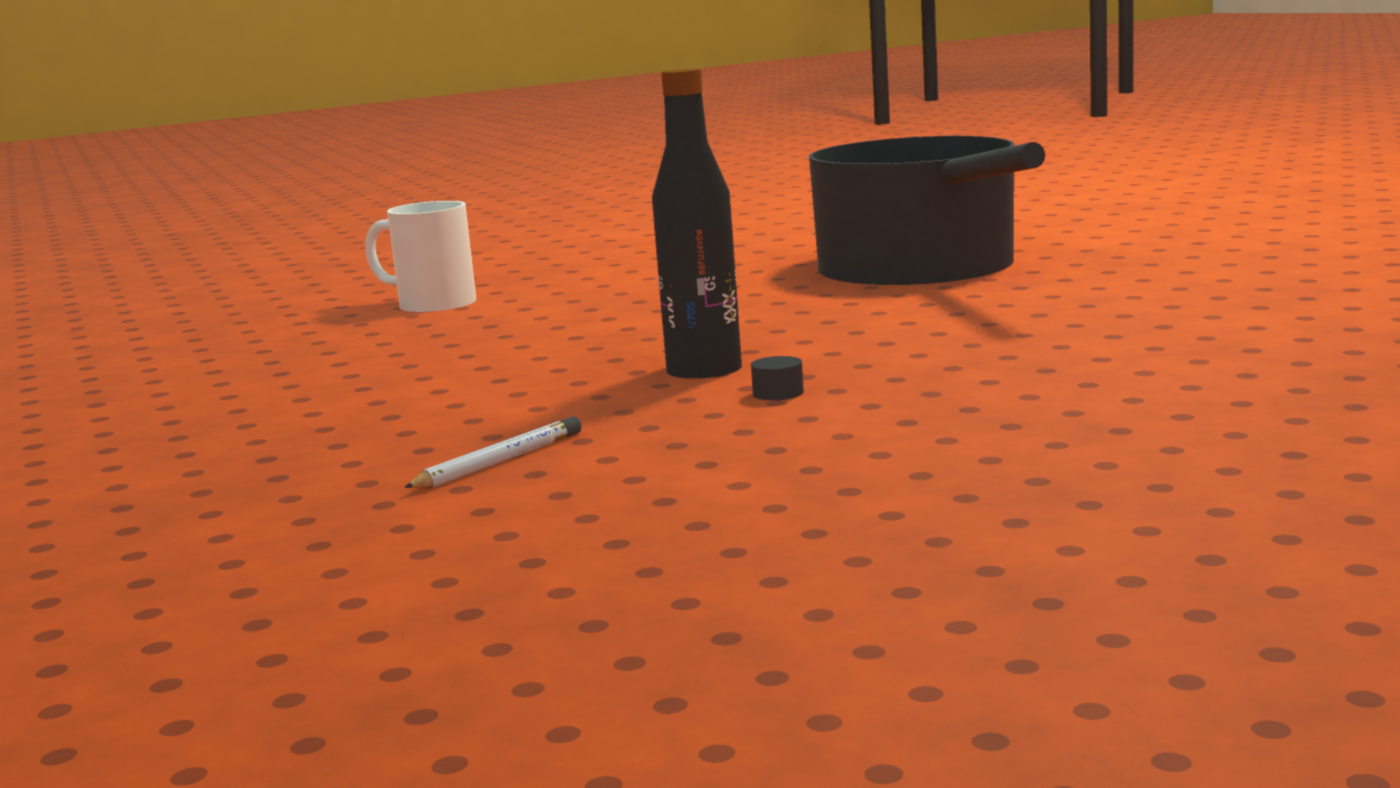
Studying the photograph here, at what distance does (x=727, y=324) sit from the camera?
1.20 meters

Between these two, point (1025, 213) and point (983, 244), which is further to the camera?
point (1025, 213)

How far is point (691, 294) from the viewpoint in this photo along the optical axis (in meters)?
1.19

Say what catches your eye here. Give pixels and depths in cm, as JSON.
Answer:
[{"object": "bottle", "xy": [694, 241], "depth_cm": 117.4}, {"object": "marker", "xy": [496, 453], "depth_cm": 102.6}]

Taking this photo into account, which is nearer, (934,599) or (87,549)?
(934,599)

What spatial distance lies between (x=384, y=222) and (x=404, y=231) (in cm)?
5.4

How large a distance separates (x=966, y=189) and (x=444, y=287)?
19.98 inches

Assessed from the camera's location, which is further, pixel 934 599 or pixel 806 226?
pixel 806 226

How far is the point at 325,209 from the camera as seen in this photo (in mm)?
2278

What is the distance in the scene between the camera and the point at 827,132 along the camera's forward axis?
107.86 inches

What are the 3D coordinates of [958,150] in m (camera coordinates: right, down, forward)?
(0.266, -0.251, 1.611)

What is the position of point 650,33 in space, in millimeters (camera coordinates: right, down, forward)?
(-142, -1038, 4504)

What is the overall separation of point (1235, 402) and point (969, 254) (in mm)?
465

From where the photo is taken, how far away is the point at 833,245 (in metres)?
1.51

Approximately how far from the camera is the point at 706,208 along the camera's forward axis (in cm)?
117.0

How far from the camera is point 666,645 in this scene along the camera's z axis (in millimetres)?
739

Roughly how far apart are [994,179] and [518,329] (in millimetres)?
467

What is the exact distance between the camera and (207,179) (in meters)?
2.77
